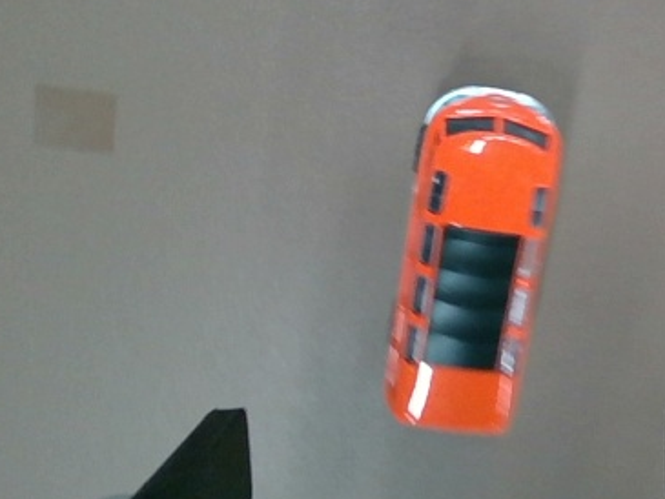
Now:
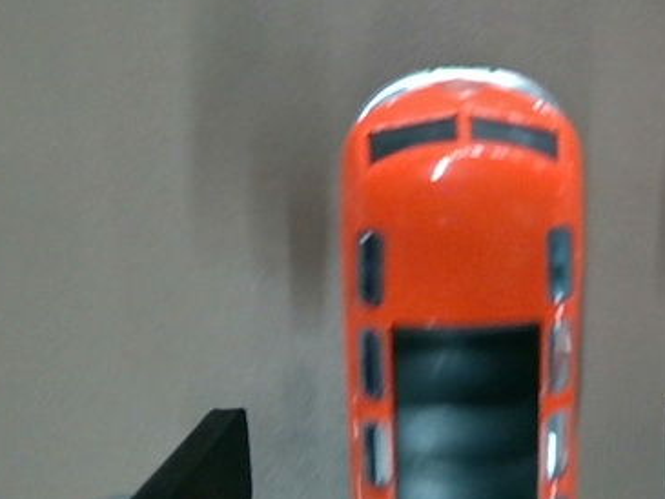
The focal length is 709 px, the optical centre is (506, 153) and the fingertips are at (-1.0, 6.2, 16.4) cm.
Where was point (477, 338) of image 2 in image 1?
[487, 238]
